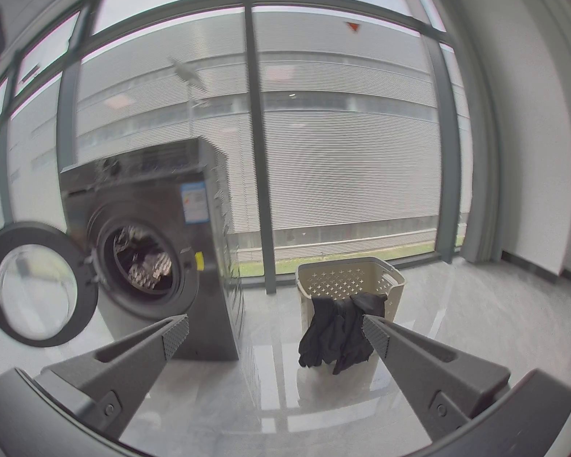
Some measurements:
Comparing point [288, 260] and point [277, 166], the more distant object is point [288, 260].
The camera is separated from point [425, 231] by 1394 millimetres.
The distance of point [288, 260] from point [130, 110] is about 1513 millimetres.
